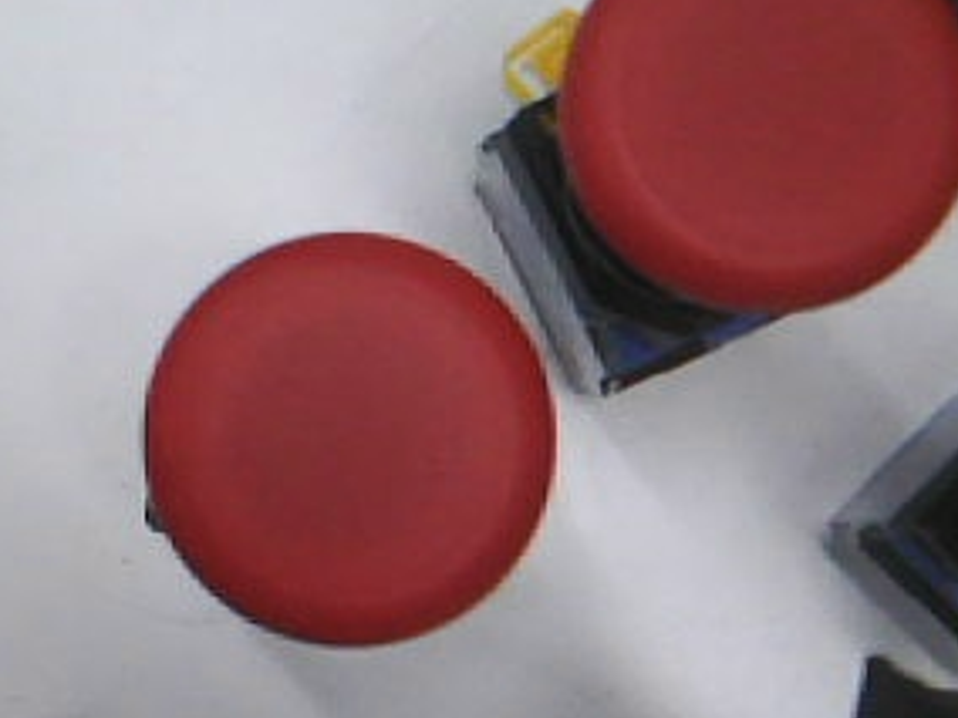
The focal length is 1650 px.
> Any idea how wide the red button seen at (345,399) is?
A) 24 mm
B) 10 mm
C) 38 mm
D) 15 mm
C
